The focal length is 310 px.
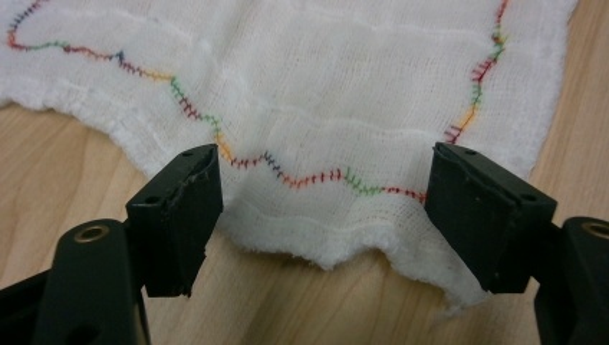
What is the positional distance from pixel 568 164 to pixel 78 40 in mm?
206

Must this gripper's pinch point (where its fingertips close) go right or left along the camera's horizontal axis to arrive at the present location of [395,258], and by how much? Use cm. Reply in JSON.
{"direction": "right", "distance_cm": 1.9}

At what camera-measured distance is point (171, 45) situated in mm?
135

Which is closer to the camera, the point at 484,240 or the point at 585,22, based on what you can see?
the point at 484,240

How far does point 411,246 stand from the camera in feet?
0.313

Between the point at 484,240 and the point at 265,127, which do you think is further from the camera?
the point at 265,127

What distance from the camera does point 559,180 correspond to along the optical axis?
0.348 ft

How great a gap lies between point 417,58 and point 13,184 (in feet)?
0.551

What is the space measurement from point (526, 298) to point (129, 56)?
0.573 feet

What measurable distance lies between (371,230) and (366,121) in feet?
0.144

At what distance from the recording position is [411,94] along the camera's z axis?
12.2 cm

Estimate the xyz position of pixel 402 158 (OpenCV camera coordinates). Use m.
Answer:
(0.035, -0.005, 0.111)

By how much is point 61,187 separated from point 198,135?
6.1 centimetres

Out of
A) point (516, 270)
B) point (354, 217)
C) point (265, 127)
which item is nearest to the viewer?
point (516, 270)

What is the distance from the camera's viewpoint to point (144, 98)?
127 millimetres

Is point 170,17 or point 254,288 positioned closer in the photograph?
point 254,288

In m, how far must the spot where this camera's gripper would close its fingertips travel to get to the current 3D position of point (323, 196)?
0.007

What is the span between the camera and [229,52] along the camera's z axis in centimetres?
13.2

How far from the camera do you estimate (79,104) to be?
0.130 m

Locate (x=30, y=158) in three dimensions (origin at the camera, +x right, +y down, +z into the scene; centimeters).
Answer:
(-11.0, -0.6, 12.4)

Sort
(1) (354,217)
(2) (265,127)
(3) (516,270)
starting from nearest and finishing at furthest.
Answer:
(3) (516,270) → (1) (354,217) → (2) (265,127)

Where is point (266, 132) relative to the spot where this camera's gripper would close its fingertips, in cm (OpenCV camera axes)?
(-2.4, -1.7, 0.7)

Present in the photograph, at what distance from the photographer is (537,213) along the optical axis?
2.53 inches

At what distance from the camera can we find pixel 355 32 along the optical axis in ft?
0.439

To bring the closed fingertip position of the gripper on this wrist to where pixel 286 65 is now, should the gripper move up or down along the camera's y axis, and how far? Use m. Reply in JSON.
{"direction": "up", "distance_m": 0.047}

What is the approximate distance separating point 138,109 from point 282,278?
0.287ft

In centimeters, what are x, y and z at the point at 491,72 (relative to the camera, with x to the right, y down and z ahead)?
(7.4, -4.0, 12.3)
